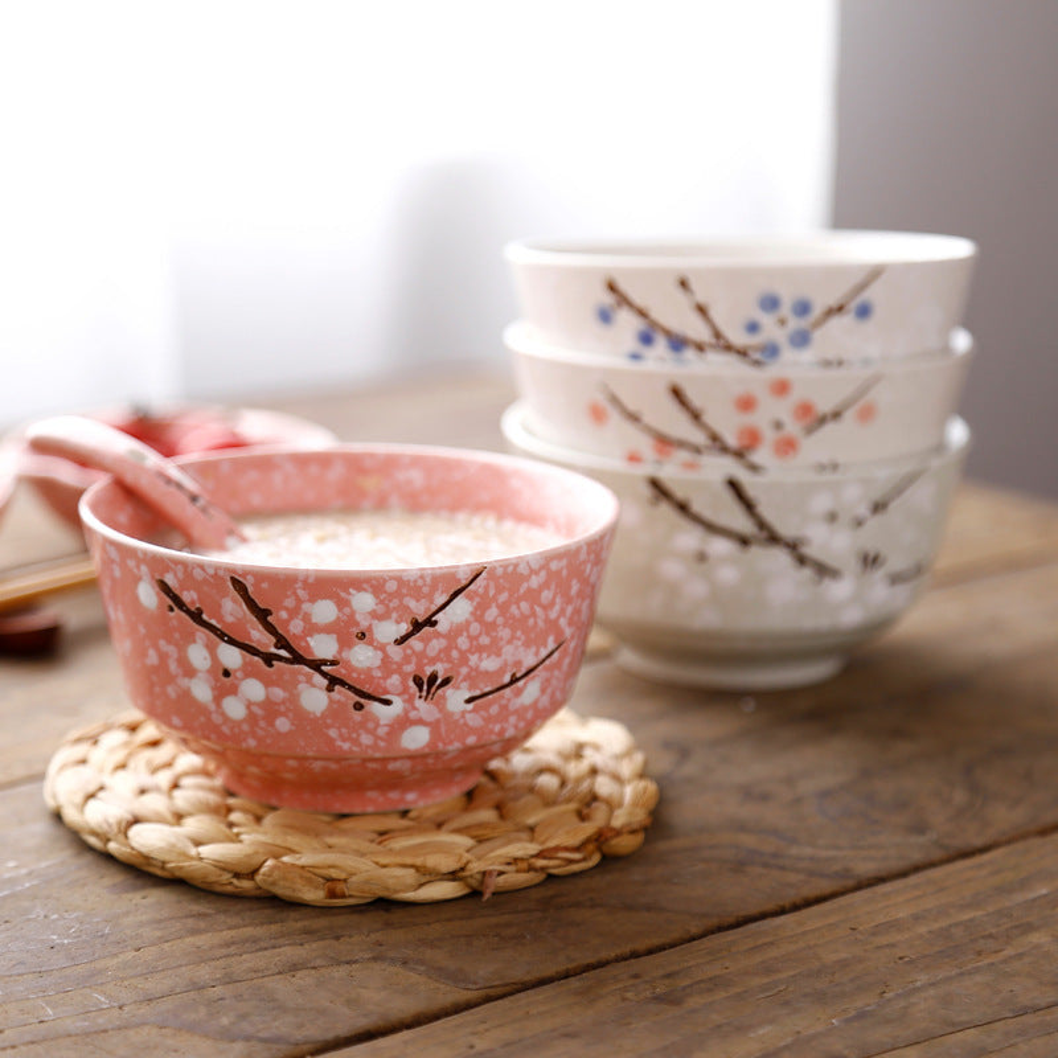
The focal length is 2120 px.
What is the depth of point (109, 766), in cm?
60.0
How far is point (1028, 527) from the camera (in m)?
0.863
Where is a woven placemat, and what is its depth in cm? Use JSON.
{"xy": [357, 853], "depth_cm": 55.5}
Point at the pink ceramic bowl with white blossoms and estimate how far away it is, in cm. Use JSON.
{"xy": [355, 632], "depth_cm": 53.2}
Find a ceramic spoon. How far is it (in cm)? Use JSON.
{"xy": [139, 476], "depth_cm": 59.7}
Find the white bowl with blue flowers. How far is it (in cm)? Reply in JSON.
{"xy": [747, 298], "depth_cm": 64.2}
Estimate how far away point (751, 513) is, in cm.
65.7
